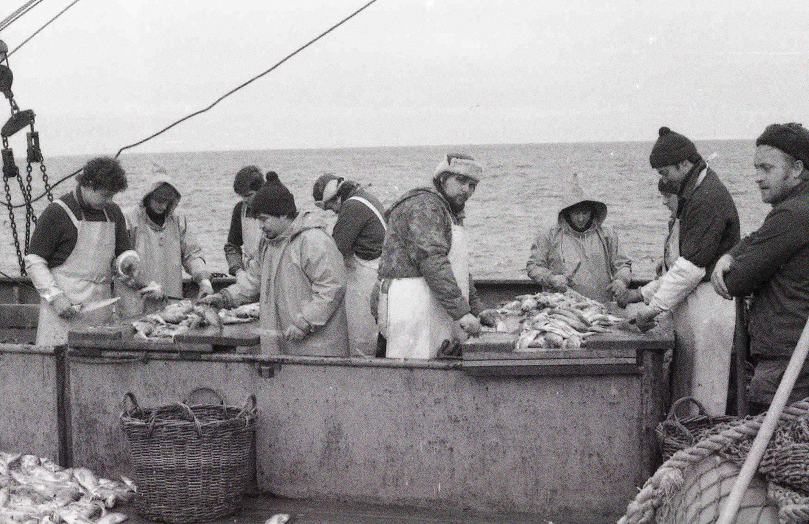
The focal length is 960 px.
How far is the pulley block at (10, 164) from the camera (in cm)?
1025.0
